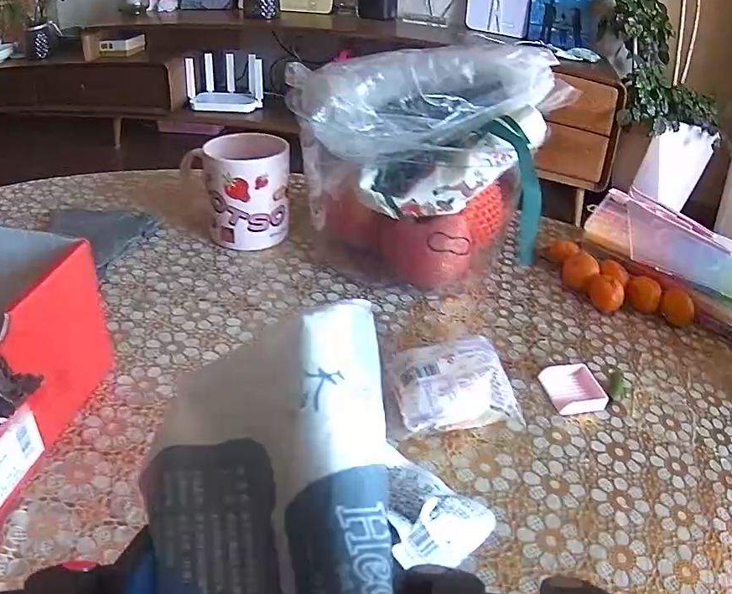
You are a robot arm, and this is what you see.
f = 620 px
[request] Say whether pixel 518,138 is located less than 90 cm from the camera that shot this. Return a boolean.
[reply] True
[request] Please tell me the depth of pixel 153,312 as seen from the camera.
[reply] Pixel 153,312 is at a depth of 50.1 cm.
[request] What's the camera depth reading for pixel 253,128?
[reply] From where the picture was taken, pixel 253,128 is about 210.4 cm away.
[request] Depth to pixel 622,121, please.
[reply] Measured from the camera, pixel 622,121 is 155.4 cm away.
